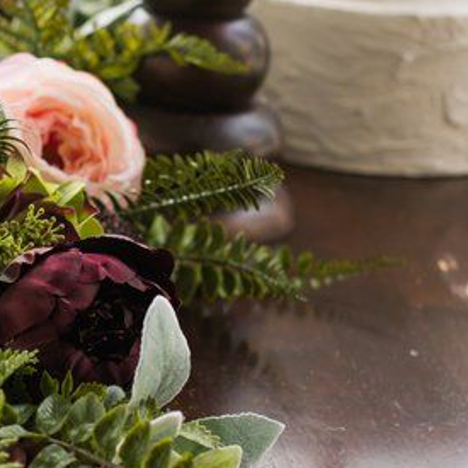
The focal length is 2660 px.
Which is farther from the spot the photo was taken from, the surface at <116, 51> or the surface at <356, 409>?

The surface at <116, 51>

Measure how far the bronze candle holder near <210, 11> and the green fern frond near <240, 264> are from each other. I need it in inches.

7.3 in

From this vantage point, how far off is the green fern frond near <240, 264> in inches?

44.7 in

In this picture, how far from the camera is the surface at <399, 336> in inches?

45.8 in

